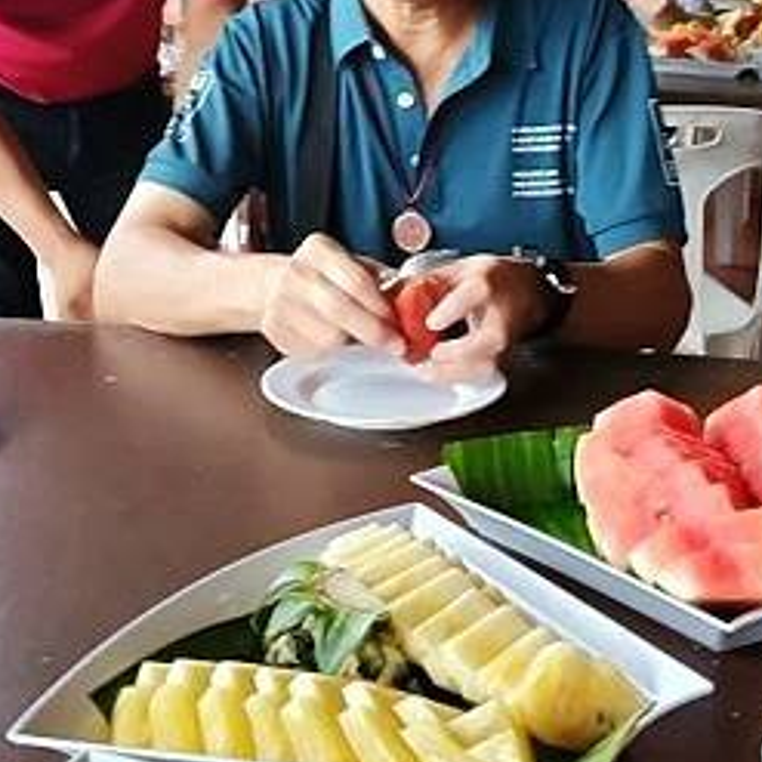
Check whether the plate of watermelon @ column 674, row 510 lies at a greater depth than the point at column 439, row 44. nope
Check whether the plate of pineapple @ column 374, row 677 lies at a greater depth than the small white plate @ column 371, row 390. nope
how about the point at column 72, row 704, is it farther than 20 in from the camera yep
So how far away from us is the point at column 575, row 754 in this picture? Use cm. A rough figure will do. 108 cm
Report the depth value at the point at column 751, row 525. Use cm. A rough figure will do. 125 cm
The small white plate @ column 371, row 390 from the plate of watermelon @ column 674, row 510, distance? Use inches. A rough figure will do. 13 in
